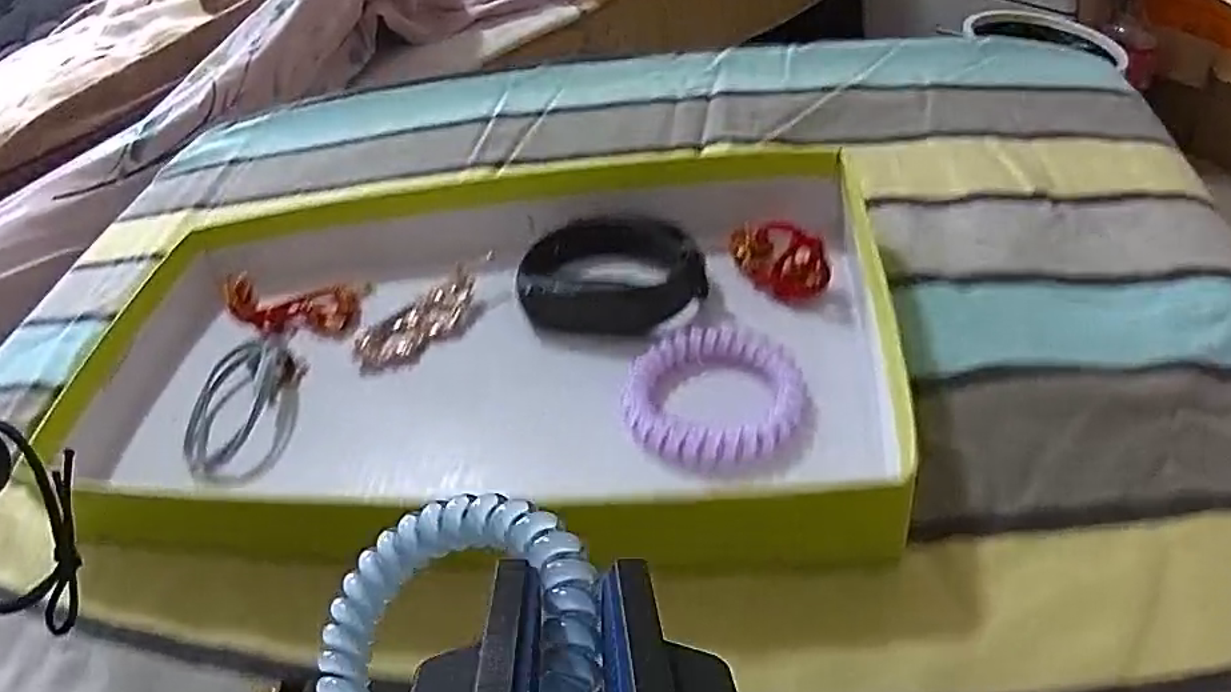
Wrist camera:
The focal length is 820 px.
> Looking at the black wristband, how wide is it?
6.3 centimetres.
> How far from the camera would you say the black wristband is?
27.0 centimetres.
